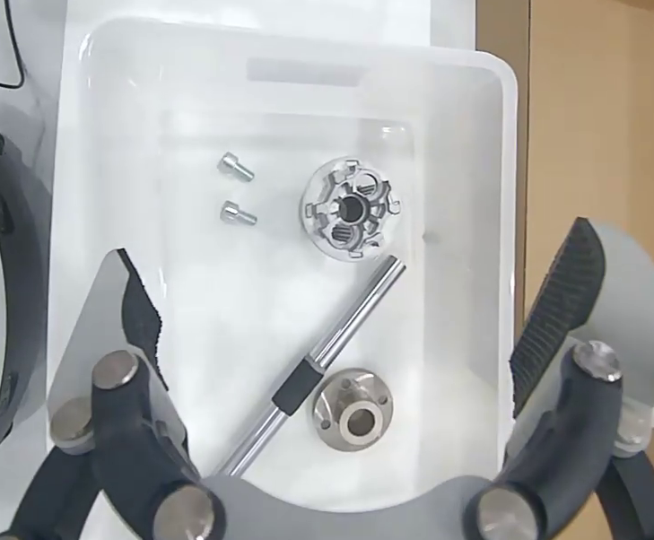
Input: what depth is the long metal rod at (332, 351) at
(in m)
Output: That's 0.297 metres.
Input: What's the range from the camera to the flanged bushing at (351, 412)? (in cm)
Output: 29.8 centimetres, roughly.
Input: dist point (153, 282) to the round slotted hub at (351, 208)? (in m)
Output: approx 0.125 metres
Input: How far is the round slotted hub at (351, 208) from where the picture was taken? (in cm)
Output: Estimated at 26.4 centimetres.
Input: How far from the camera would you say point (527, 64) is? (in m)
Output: Maybe 0.229 metres.
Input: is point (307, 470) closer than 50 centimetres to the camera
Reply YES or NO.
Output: YES
